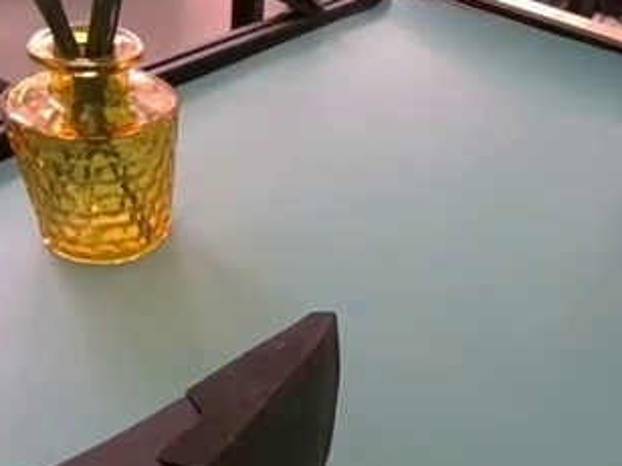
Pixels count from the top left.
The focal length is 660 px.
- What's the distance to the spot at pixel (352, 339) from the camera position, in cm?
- ~31.0 centimeters
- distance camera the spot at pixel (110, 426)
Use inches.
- ~10.7 inches
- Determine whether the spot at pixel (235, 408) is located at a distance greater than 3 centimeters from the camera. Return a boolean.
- true
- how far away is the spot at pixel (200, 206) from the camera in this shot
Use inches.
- ~15.2 inches
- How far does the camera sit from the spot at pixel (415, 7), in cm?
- ~68.8 centimeters
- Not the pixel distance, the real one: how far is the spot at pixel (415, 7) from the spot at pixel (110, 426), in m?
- ~0.555 meters
